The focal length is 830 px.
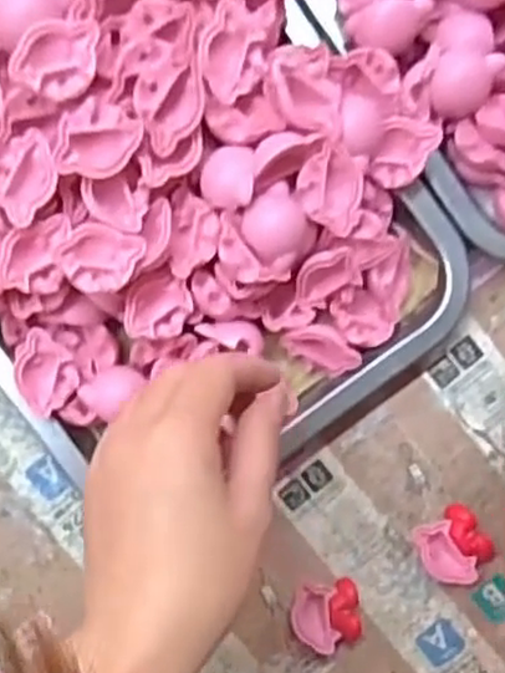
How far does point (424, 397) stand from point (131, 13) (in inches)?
8.47

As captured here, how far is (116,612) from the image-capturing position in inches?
10.28

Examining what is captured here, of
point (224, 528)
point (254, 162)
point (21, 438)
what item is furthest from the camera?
point (21, 438)

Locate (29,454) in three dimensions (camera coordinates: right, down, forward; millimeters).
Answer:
(-110, 59, 405)

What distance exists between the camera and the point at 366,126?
0.387m

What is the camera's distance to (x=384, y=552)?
407mm

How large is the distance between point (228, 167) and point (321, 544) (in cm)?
18.3

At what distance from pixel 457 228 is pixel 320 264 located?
0.235ft

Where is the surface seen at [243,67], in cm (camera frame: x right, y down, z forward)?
(-0.4, -10.9, 37.2)

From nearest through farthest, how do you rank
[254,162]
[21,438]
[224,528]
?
[224,528]
[254,162]
[21,438]

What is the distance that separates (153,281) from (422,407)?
5.72 inches

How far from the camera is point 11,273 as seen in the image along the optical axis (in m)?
0.358

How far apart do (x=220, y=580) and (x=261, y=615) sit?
0.153 metres

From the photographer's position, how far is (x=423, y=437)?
41.4 centimetres

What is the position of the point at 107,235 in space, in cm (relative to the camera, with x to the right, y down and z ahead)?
(-6.1, -4.0, 36.1)

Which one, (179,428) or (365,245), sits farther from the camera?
(365,245)

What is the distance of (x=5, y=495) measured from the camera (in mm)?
402

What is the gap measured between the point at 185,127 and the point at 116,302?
0.081 meters

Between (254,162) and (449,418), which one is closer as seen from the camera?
(254,162)

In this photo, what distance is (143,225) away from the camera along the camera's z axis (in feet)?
1.214

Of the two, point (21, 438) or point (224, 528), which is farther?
point (21, 438)

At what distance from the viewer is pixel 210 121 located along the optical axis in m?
0.371

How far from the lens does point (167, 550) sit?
0.856 feet
